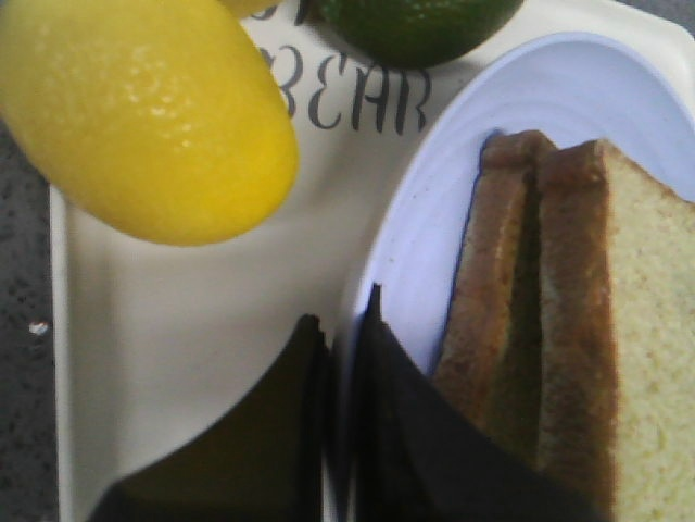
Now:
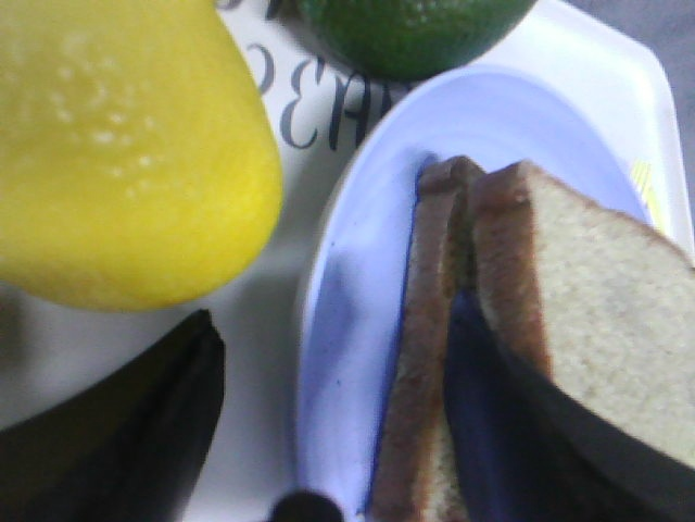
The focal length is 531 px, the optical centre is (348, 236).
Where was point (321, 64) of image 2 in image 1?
[344, 58]
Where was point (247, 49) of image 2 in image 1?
[278, 49]
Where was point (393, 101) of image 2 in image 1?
[411, 87]
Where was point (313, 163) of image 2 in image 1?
[338, 141]
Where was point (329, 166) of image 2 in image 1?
[351, 144]
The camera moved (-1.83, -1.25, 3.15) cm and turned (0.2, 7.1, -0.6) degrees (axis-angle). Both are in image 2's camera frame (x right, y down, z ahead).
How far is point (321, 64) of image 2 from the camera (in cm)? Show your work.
Match in image 1: (344, 58)
Lens distortion: small
Corrected for the turn = (344, 58) rotated by (-0.2, -7.1, 0.6) degrees = (280, 58)
Shift in x = 280 - 321 = -41 px
Pixels from centre = 280 - 348 = -68 px
Depth = (focal length * move right - pixels from centre * move ahead) / shift = (531 * (-1.83) - (-68) * 3.15) / (-41) = (-971.73 - (-214.2)) / (-41) = -757.53 / (-41) = 18.5 cm
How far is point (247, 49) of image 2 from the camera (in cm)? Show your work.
Match in image 1: (278, 49)
Lens distortion: small
Corrected for the turn = (278, 49) rotated by (-0.2, -7.1, 0.6) degrees = (212, 45)
Shift in x = 212 - 247 = -35 px
Pixels from centre = 212 - 348 = -136 px
Depth = (focal length * move right - pixels from centre * move ahead) / shift = (531 * (-1.83) - (-136) * 3.15) / (-35) = (-971.73 - (-428.4)) / (-35) = -543.33 / (-35) = 15.5 cm
